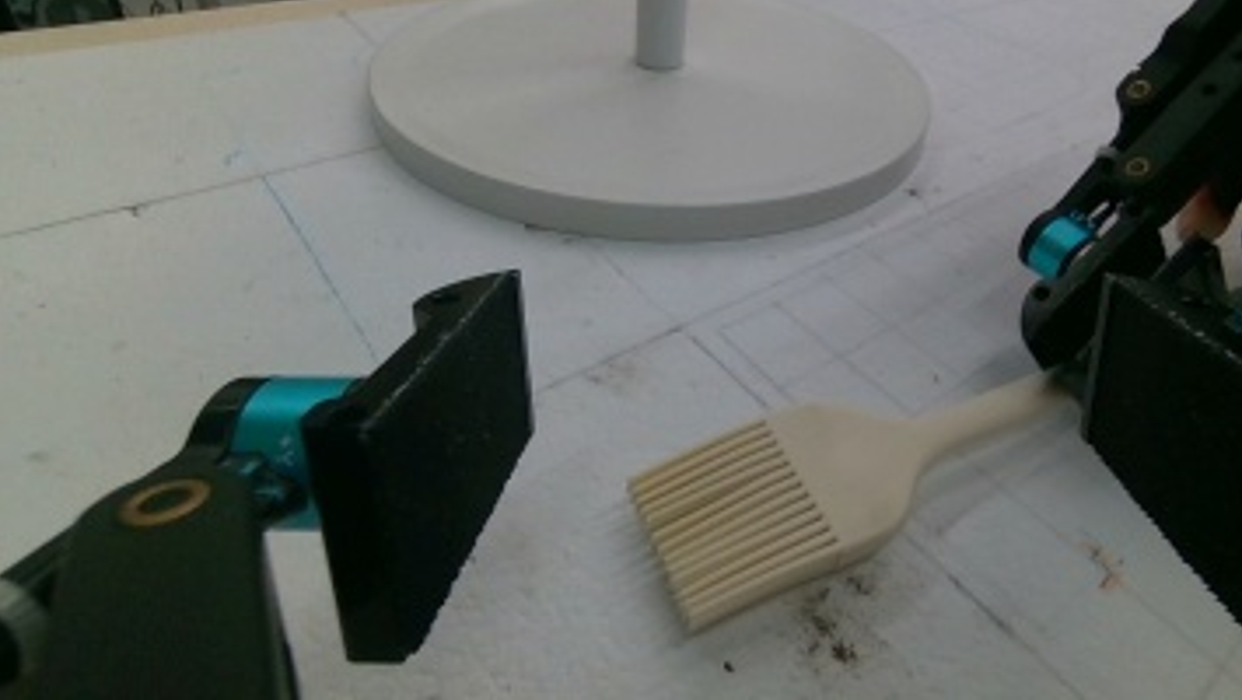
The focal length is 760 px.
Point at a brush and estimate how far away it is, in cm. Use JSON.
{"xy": [767, 509], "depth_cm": 13.9}
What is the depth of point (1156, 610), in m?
0.141
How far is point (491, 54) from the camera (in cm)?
29.1
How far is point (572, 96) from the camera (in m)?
0.267
